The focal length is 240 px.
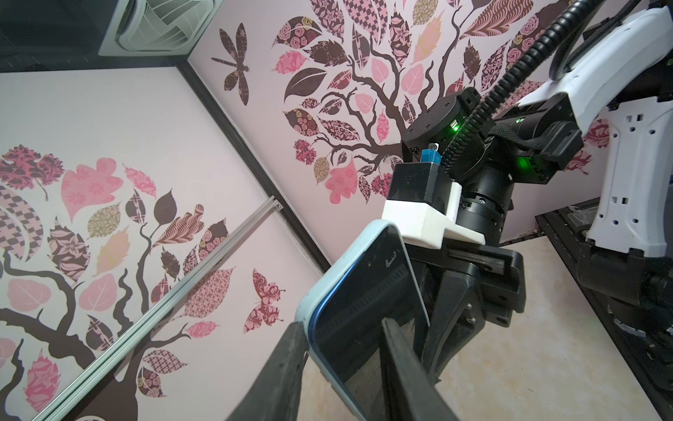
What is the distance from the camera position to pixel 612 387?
1.117 ft

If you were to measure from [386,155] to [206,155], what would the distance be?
1.892 ft

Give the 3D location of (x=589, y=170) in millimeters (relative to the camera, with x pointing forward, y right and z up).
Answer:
(572, 609, 68)

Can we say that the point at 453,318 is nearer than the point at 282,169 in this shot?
Yes

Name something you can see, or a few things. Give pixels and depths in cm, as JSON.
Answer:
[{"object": "phone", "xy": [363, 309], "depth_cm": 11.6}]

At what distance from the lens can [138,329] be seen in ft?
1.592

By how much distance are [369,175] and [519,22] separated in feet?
1.564

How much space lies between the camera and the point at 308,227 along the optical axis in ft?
3.137

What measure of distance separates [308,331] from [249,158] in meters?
0.869

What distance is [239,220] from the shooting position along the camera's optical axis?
0.785 metres

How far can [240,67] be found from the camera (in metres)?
0.749

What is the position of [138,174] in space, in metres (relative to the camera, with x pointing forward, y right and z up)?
(0.591, -0.508, 0.062)

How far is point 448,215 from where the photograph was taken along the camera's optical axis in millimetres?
152

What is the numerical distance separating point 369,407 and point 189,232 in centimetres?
67.8

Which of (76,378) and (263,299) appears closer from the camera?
(76,378)

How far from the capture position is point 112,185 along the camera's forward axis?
0.542 m

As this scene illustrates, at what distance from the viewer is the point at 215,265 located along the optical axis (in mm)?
666

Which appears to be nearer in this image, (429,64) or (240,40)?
(429,64)
